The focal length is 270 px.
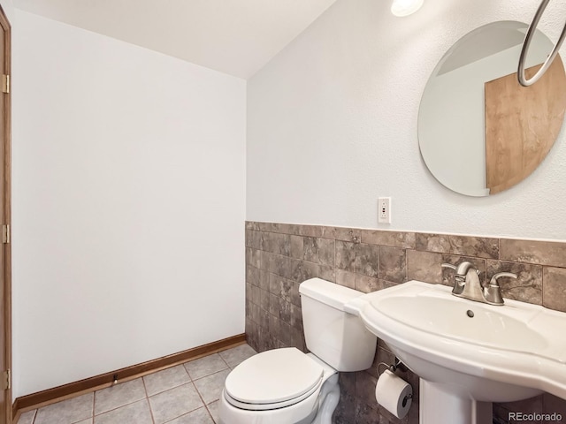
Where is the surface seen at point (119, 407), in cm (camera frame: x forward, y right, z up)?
(163, -100, -120)

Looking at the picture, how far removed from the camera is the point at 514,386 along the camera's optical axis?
22.9 inches

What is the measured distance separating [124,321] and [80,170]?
1.10 metres

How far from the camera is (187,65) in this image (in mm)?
2145

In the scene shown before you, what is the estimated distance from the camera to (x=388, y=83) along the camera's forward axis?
1247 millimetres

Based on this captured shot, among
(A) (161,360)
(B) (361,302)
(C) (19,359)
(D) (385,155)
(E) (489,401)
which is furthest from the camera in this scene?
(A) (161,360)

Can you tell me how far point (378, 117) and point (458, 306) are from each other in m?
0.89

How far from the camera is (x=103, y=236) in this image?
1843 mm

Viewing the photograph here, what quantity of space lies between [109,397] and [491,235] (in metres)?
2.31

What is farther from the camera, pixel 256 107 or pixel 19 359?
pixel 256 107

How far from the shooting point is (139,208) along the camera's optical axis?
1963 millimetres

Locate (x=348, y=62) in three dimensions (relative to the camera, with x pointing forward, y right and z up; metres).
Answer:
(1.45, 0.36, 0.82)

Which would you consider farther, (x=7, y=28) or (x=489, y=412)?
(x=7, y=28)

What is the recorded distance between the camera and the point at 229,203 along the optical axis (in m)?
2.35

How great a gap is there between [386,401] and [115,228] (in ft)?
6.26

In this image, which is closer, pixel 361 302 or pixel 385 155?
pixel 361 302

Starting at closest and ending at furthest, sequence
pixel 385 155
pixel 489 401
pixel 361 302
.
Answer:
1. pixel 489 401
2. pixel 361 302
3. pixel 385 155

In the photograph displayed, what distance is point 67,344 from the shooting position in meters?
1.74

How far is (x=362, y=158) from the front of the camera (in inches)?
53.9

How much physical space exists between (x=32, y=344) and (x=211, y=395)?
1155 mm

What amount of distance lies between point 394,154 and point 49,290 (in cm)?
219

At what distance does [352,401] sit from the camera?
4.44 ft

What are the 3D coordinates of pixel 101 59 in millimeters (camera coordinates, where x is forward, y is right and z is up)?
(1826, -1252, 1051)
